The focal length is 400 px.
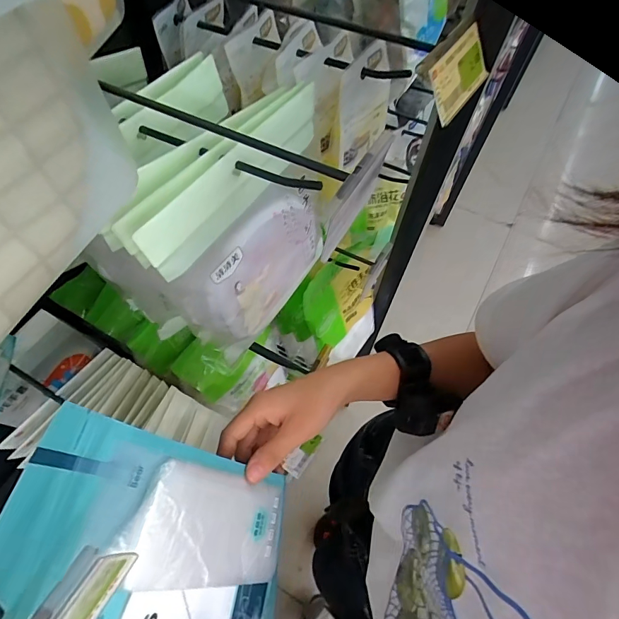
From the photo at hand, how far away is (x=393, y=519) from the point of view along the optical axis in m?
0.36

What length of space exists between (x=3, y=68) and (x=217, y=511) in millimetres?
279

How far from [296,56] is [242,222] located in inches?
6.57

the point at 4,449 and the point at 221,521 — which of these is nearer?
the point at 221,521

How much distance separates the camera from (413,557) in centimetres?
33.2

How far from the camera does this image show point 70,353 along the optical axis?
0.60m

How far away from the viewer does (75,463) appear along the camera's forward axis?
0.20 meters

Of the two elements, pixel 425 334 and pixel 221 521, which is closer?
pixel 221 521

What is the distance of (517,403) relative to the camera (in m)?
0.25

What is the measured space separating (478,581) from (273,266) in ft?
0.93

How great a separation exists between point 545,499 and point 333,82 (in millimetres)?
358

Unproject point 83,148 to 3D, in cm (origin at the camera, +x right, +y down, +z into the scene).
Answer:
(-8.5, -6.1, 15.2)

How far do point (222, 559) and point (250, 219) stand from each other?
25.3 centimetres

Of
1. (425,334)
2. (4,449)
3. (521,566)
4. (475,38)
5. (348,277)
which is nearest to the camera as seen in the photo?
(521,566)

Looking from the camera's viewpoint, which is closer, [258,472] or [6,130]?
[6,130]

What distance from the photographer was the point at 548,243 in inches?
70.26

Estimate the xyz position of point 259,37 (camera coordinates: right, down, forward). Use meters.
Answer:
(-0.047, -0.254, 0.377)

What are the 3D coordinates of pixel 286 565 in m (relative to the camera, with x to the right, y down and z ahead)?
(-0.067, 0.743, 1.170)

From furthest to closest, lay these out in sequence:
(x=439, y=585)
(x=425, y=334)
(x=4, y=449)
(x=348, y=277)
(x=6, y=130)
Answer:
(x=425, y=334), (x=348, y=277), (x=4, y=449), (x=439, y=585), (x=6, y=130)

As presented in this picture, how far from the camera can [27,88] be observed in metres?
0.12

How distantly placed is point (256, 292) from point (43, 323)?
35.6 centimetres

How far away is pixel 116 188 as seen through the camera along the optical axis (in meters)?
0.18

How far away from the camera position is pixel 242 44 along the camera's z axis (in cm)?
37.1
